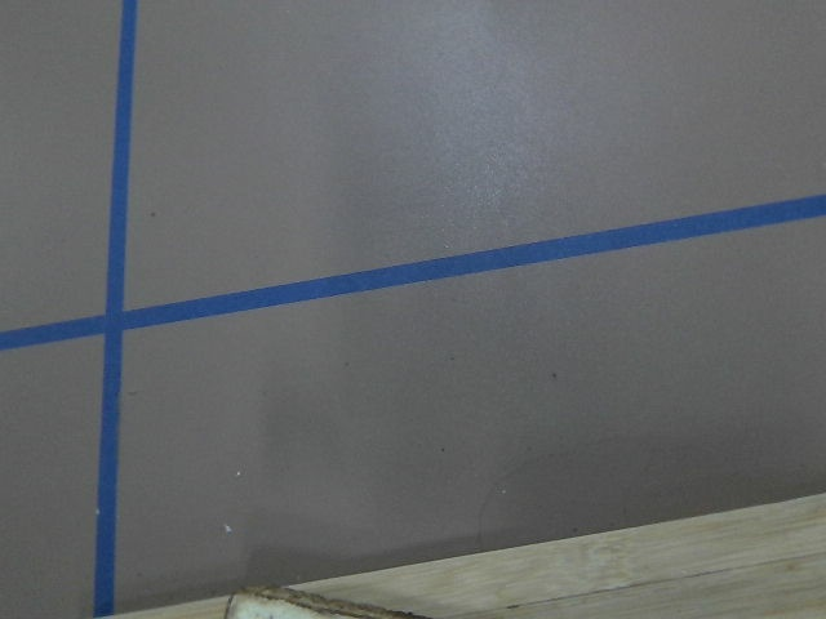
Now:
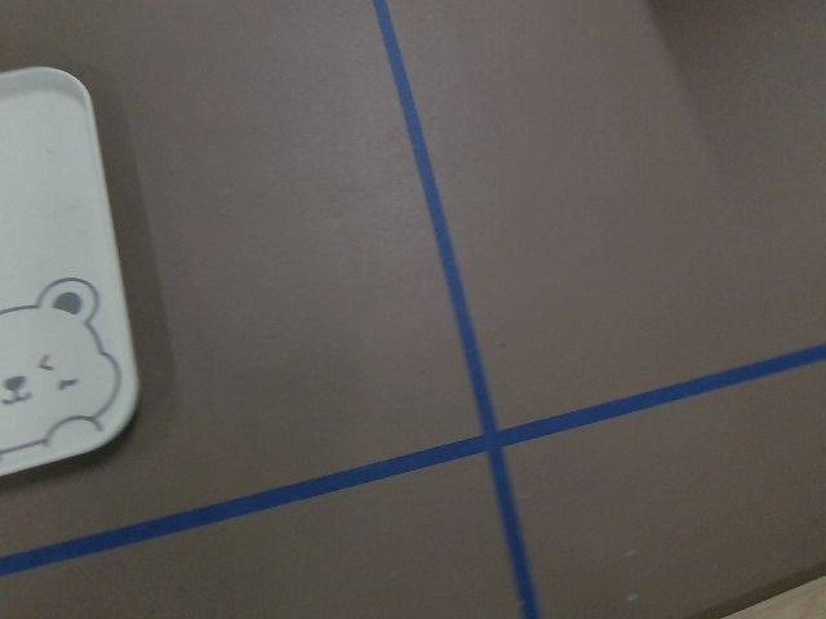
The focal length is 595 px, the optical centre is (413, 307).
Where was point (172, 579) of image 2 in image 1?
out of view
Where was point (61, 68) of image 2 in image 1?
out of view
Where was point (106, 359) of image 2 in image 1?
out of view
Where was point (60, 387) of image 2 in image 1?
out of view
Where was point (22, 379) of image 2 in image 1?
out of view
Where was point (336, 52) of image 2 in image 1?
out of view
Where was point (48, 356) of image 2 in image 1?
out of view
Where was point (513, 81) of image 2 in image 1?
out of view
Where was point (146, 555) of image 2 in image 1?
out of view
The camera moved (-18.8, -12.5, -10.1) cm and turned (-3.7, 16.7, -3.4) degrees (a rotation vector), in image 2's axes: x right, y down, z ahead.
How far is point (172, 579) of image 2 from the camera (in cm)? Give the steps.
Match in image 1: out of view, so can't triangulate
Depth by eye ≈ 35.0 cm
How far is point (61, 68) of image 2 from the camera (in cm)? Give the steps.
Match in image 1: out of view, so can't triangulate
Depth by eye ≈ 39.7 cm
